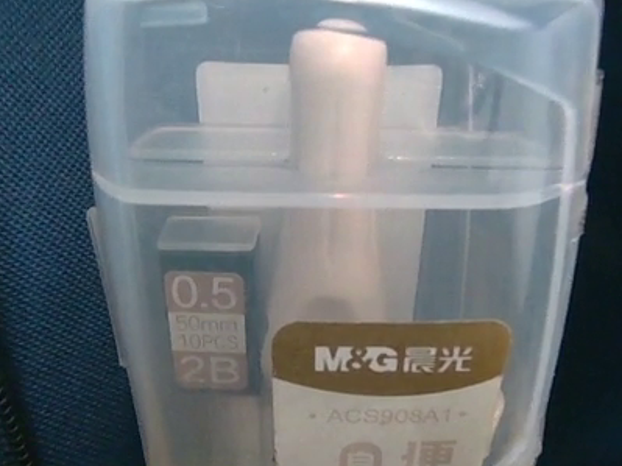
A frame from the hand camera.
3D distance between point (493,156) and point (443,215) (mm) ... 7
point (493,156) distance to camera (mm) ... 60
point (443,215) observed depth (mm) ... 61
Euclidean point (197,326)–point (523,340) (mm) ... 35
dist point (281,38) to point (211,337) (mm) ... 31
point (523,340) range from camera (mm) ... 66
